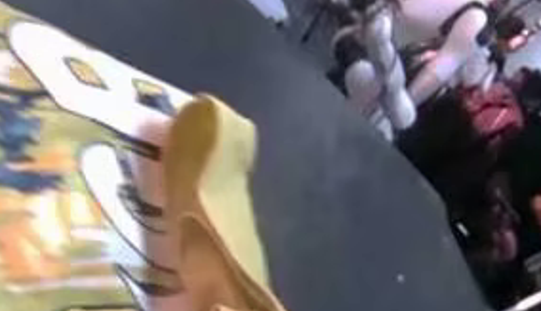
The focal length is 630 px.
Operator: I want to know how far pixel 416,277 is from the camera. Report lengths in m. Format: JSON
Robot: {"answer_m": 0.594}
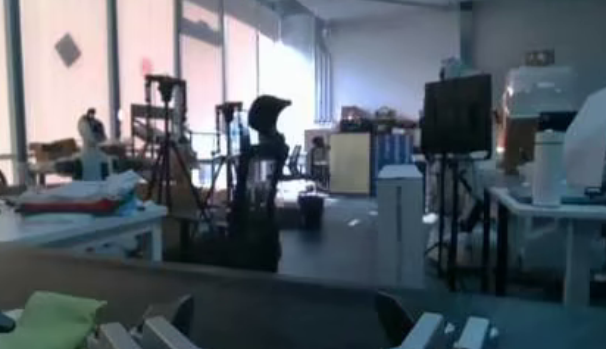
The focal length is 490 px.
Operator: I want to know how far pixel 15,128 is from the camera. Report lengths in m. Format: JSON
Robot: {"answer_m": 4.342}
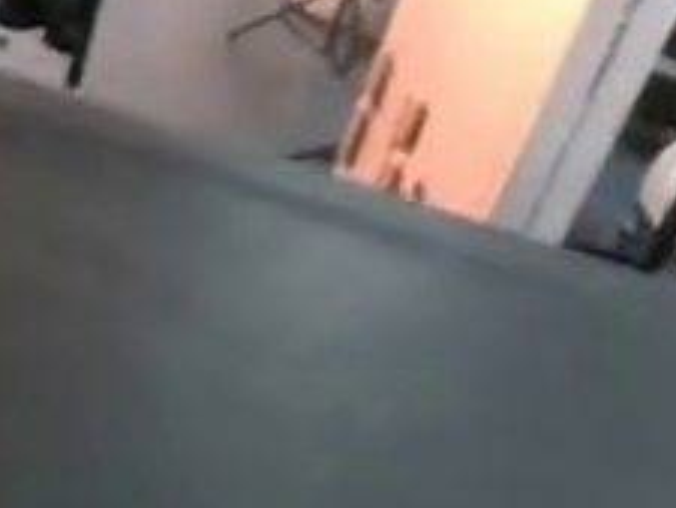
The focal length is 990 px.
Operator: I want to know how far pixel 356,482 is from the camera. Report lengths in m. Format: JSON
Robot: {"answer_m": 0.376}
